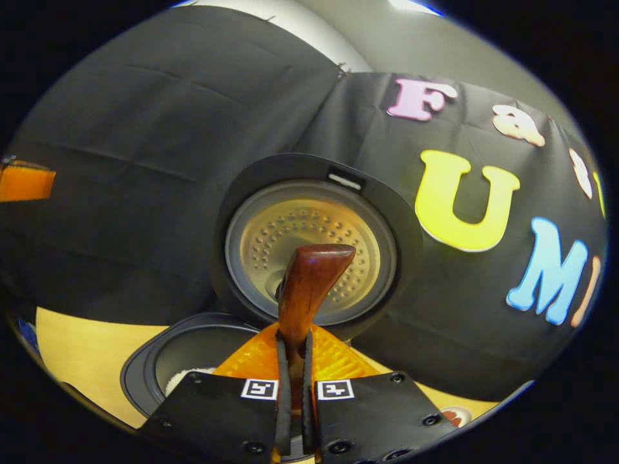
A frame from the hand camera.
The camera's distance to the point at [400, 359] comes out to 61.3 cm.
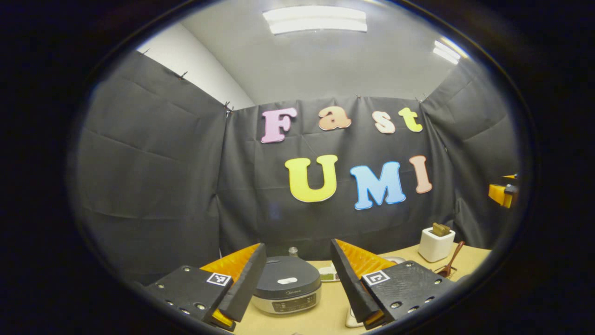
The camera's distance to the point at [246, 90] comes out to 341.1 cm.
